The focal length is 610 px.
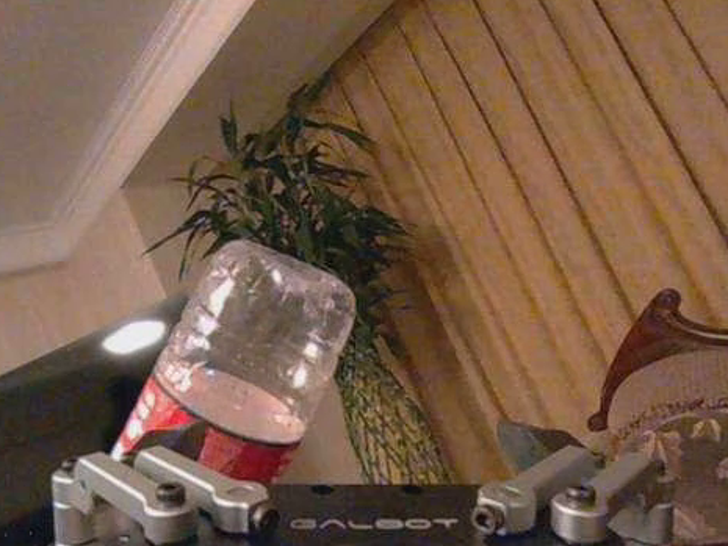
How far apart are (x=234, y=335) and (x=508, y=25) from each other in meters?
2.347

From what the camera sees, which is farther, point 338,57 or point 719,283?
point 338,57

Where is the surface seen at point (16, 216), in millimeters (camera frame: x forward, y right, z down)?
(3095, -1822, -297)

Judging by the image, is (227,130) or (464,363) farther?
(464,363)

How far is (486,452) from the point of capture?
107.96 inches

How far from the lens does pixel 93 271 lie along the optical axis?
315.3 cm

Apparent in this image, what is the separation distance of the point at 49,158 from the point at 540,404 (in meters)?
2.438

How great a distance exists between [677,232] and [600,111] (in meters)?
0.478

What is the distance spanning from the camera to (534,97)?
2.290m

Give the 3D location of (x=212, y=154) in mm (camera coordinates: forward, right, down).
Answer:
(3013, -755, -589)

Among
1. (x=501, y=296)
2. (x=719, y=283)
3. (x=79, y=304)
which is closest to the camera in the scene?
(x=719, y=283)

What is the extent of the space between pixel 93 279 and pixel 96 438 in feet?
3.784

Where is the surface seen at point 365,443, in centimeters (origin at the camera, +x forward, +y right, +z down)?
(221.4, 0.4, 62.2)

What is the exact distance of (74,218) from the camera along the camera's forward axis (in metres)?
3.186

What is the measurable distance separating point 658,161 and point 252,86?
1.575 metres

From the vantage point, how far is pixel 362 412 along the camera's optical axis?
220.3 cm

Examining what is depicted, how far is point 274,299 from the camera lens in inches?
8.82

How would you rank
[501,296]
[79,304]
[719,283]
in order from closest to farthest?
1. [719,283]
2. [501,296]
3. [79,304]

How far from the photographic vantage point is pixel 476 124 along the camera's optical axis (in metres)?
2.462

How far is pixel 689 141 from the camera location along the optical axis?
2.005m

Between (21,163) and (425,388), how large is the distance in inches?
83.34

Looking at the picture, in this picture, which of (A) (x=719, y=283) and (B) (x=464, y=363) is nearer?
(A) (x=719, y=283)

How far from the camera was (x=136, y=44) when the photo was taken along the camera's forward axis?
2334 millimetres
